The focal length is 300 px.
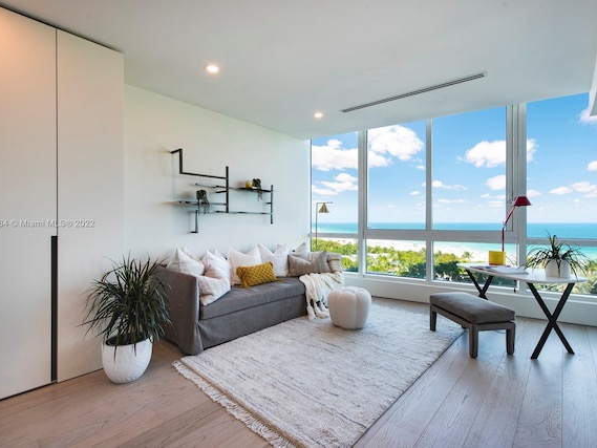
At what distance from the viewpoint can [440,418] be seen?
1.94 m

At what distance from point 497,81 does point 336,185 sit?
9.85 feet

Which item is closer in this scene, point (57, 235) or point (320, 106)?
point (57, 235)

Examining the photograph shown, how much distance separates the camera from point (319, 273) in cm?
437

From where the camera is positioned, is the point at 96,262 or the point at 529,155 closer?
the point at 96,262

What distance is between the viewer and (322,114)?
4336 mm

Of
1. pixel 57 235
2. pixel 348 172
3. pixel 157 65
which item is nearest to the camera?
pixel 57 235

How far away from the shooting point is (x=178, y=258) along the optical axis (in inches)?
134

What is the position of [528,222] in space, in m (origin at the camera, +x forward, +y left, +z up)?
(4.08, -3.06, 0.01)

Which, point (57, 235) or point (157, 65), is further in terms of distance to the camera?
point (157, 65)

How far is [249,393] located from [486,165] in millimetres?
4303

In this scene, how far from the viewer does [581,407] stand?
2.04 meters

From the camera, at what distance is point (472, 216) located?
4.49 m

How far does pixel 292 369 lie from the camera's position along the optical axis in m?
2.53

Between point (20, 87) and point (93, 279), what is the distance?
5.07ft

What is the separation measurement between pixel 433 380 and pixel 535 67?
306cm

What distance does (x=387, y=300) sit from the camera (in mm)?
4813

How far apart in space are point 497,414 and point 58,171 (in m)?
3.60

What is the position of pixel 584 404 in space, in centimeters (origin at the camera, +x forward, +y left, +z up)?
(208, -194, -122)

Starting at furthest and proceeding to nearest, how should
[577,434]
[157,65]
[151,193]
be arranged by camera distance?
[151,193] → [157,65] → [577,434]

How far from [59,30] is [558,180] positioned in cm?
555

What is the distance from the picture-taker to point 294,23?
7.68 ft

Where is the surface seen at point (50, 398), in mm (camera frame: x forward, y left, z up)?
(2168, 1780, -1253)
